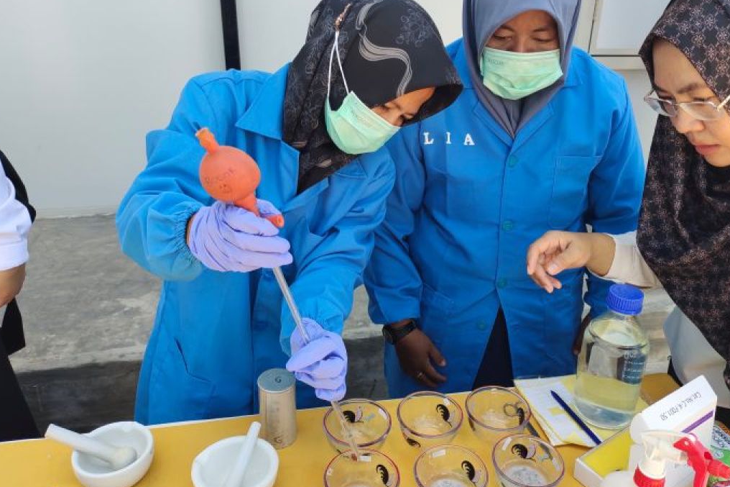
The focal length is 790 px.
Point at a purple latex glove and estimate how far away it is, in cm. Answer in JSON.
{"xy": [236, 238], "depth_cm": 99.3}
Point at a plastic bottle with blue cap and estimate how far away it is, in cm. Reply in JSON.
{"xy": [612, 362], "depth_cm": 123.5}
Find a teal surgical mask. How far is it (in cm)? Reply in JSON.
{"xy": [353, 119], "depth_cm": 120.0}
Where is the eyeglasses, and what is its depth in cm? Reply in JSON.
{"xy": [690, 106], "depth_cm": 110.9}
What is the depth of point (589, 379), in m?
1.229
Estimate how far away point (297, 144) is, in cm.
124.1
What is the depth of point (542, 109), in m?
1.405
